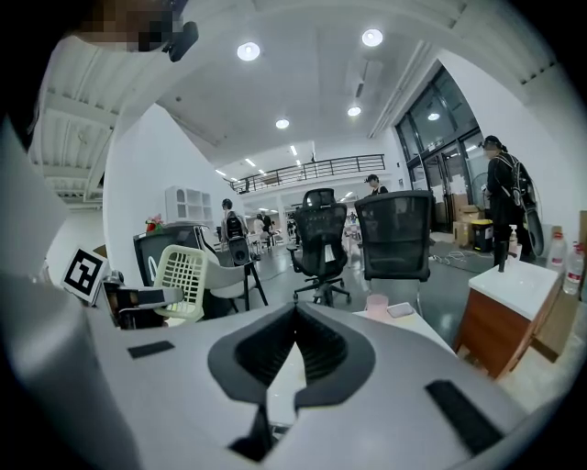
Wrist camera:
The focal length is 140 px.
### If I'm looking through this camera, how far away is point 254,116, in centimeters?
444.6 cm from the camera.

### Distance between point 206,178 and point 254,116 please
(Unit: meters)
3.679 m or so.

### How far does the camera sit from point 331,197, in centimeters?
Point 331,197 sits about 124.2 cm away.

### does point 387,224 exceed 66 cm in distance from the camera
Yes

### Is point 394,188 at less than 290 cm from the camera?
No

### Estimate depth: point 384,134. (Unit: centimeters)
469.0 cm.

